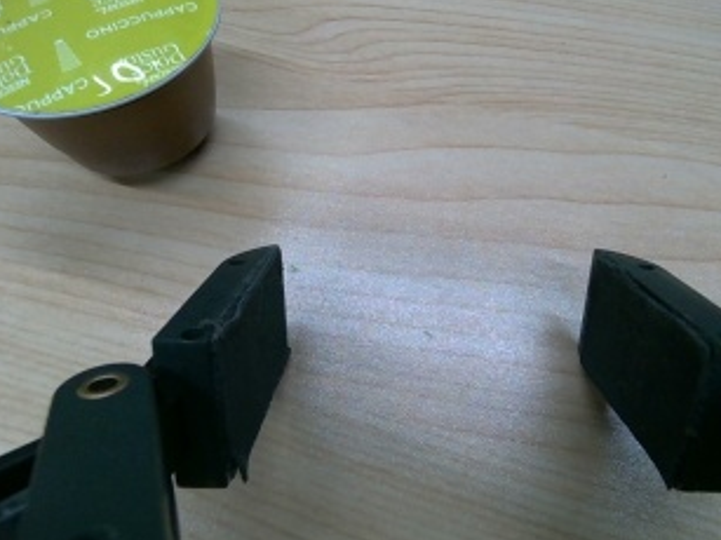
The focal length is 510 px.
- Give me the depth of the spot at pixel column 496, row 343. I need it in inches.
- 4.2 in
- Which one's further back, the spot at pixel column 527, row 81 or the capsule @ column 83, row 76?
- the spot at pixel column 527, row 81
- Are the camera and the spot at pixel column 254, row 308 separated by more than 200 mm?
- nope
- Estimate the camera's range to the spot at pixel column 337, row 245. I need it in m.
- 0.120 m
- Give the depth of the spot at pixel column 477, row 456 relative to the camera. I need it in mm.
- 96 mm
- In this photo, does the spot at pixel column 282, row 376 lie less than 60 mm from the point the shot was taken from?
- nope
